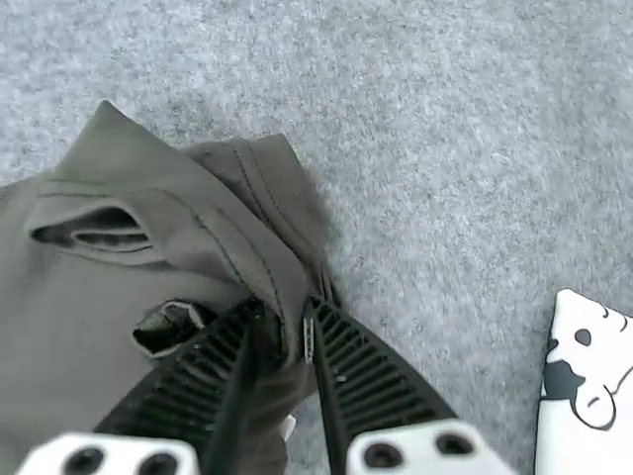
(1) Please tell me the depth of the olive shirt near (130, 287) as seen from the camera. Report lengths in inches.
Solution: The depth is 6.5 in.
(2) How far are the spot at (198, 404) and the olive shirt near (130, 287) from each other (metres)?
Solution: Roughly 0.091 m in a straight line.
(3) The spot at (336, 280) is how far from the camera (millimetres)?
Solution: The spot at (336, 280) sits about 229 mm away.
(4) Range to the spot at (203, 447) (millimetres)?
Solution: About 78 mm.
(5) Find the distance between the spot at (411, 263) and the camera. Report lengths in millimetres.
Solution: Its depth is about 241 mm.
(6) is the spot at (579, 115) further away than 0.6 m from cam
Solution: no
